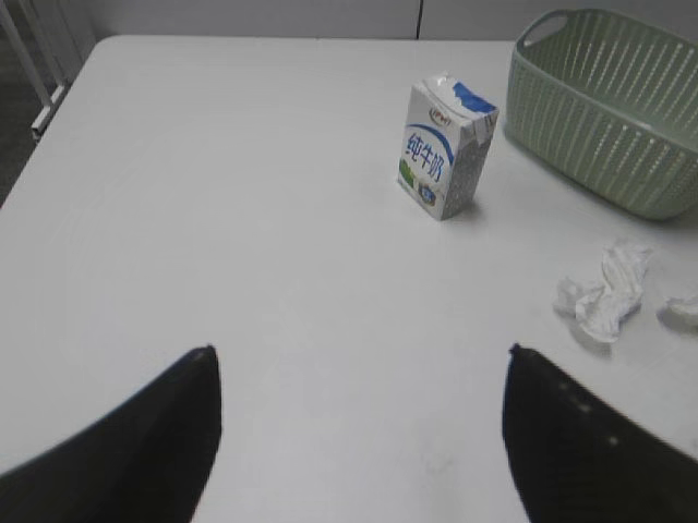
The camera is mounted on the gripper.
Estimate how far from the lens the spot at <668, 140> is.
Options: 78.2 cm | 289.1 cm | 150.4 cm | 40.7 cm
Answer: 40.7 cm
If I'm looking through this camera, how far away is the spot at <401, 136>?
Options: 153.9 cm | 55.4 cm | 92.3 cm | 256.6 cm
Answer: 55.4 cm
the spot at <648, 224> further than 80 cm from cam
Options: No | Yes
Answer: No
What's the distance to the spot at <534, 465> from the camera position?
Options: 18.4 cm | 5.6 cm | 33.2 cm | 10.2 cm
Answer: 10.2 cm
